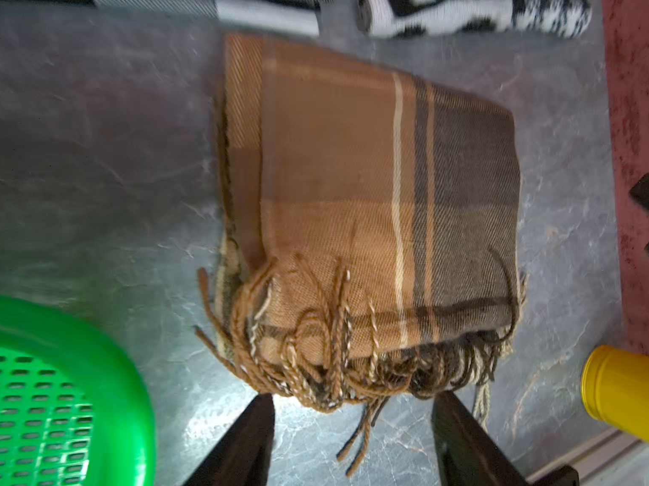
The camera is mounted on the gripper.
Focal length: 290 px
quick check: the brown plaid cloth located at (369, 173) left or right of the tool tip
Right.
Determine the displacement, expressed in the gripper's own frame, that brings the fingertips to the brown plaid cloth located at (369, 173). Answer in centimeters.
Right 1.2 cm; up 3.3 cm; forward 16.4 cm.
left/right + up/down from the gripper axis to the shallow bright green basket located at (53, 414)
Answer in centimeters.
Left 17.9 cm; down 7.2 cm.
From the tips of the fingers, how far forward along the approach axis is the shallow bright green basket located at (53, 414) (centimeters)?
~4.5 cm.
